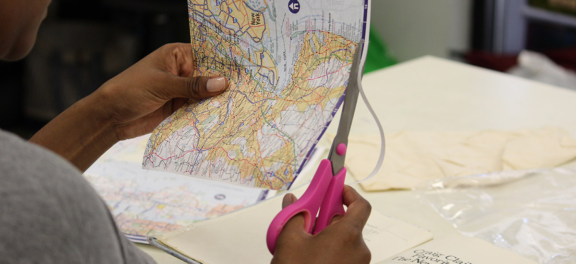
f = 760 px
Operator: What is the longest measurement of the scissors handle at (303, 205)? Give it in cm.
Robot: approximately 9.2 centimeters
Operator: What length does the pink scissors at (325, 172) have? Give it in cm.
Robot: approximately 20.6 centimeters
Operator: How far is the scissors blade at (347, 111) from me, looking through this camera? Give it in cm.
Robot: approximately 67.5 centimeters
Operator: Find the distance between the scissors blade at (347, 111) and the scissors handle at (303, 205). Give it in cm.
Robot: approximately 9.2 centimeters
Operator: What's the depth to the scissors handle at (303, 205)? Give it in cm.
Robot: approximately 66.1 centimeters
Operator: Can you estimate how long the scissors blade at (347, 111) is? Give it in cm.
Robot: approximately 12.3 centimeters
